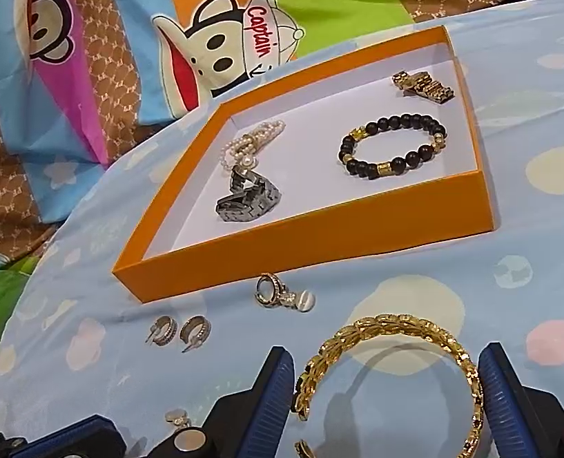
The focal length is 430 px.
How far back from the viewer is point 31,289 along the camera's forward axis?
417 mm

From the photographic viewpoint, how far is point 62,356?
0.281 metres

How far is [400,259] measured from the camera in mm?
177

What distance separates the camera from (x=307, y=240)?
0.188 metres

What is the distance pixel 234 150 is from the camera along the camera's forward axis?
1.086ft

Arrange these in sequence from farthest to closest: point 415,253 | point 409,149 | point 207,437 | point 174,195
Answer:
point 174,195 → point 409,149 → point 415,253 → point 207,437

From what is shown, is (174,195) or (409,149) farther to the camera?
(174,195)

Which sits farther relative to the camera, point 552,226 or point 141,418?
point 141,418

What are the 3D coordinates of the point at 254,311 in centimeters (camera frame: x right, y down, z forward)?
(-1.4, 3.9, 20.4)

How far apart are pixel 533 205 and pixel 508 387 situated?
0.103 metres

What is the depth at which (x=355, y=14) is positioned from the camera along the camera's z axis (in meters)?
0.503

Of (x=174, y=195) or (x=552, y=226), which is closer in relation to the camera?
(x=552, y=226)

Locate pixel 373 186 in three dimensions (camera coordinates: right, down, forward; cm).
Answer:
(4.9, -2.3, 22.7)

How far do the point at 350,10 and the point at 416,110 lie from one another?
31.6 cm

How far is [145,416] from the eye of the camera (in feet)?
0.633

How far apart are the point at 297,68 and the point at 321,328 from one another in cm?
34.4

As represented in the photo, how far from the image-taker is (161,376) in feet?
0.680

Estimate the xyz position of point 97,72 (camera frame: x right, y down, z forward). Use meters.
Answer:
(-0.341, -0.273, 0.679)

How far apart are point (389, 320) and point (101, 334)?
0.215 m

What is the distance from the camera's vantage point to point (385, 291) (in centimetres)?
17.0

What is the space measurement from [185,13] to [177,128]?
184 mm

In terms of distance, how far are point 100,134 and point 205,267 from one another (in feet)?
1.903

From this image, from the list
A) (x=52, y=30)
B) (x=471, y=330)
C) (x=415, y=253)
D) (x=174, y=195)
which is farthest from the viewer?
(x=52, y=30)
